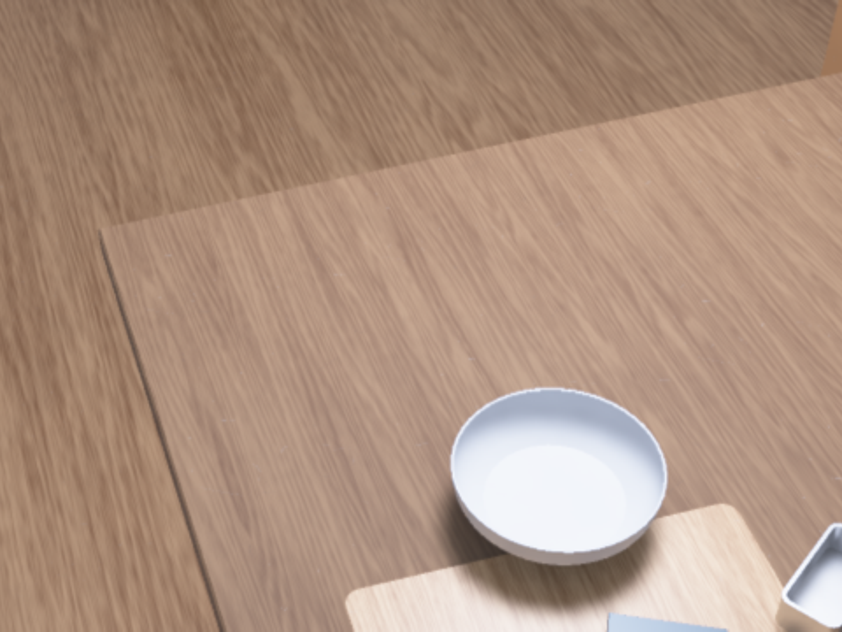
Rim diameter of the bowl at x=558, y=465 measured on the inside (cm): 14.2cm
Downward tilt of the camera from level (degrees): 43 degrees
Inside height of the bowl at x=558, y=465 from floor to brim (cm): 3.4cm
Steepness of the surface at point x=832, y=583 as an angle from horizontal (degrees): 0 degrees
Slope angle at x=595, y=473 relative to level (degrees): 0 degrees
